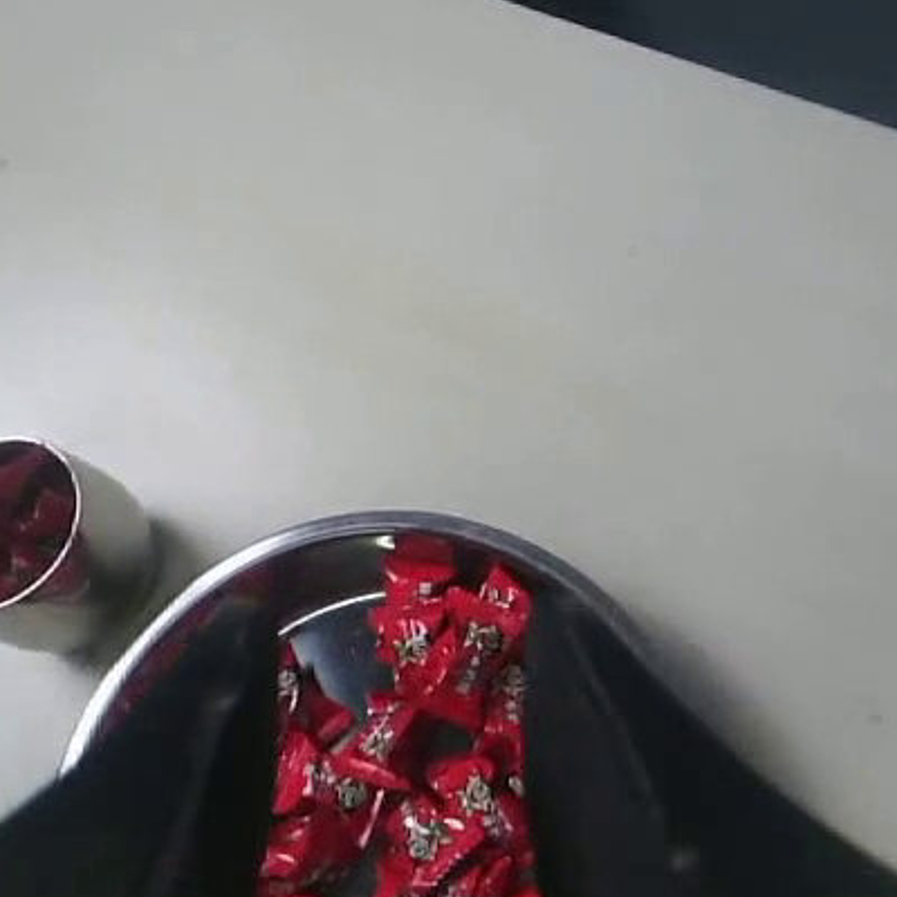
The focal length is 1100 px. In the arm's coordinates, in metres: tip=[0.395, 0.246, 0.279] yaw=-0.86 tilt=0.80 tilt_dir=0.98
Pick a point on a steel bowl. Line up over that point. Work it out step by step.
Steel bowl: pixel (348, 532)
Where the gripper would land: (620, 807)
Error right in the image: about -0.091 m
Error up in the image: about 0.095 m
Image right, in the arm's axes = (cos(yaw), sin(yaw)) = (cos(-0.86), sin(-0.86)) = (0.652, -0.758)
Image up, in the arm's axes = (-sin(yaw), cos(yaw)) = (0.758, 0.652)
Move = error right * image right + error up * image up = -0.091 * (0.652, -0.758) + 0.095 * (0.758, 0.652) = (0.013, 0.131) m
New position = tip + move = (0.395, 0.246) + (0.013, 0.131) = (0.408, 0.377) m
Length of the move = sqrt(0.013^2 + 0.131^2) = 0.132 m
Already lined up (within 0.02 m)? 0.132 >= 0.02, so no
